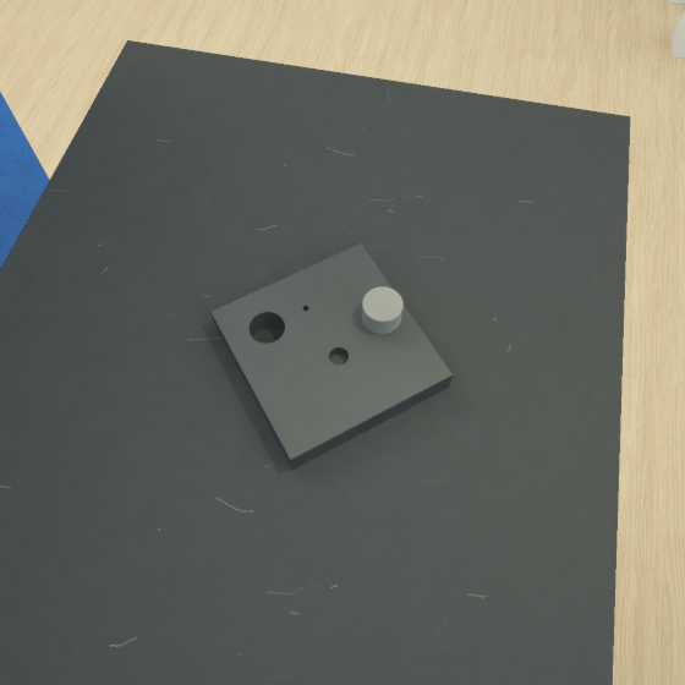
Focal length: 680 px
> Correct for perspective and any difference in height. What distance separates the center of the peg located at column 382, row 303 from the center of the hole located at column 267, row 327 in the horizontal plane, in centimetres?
9.1
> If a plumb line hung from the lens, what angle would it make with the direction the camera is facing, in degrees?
28
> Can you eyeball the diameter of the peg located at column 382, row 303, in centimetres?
3.1
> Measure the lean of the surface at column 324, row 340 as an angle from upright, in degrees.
90
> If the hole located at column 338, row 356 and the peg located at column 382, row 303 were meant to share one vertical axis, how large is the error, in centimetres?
4.9
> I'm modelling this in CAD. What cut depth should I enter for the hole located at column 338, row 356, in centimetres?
1.0
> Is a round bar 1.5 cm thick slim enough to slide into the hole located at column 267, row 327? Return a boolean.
true
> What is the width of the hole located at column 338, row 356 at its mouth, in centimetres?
1.5
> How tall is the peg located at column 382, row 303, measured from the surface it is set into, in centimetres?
1.9
